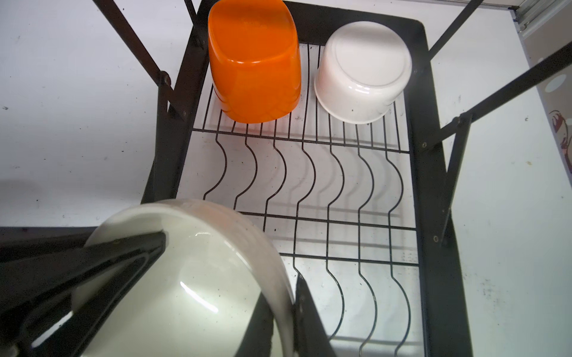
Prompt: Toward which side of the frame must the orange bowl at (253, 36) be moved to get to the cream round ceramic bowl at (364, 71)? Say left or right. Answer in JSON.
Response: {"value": "right"}

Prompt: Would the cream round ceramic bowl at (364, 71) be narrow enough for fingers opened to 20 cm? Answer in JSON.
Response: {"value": true}

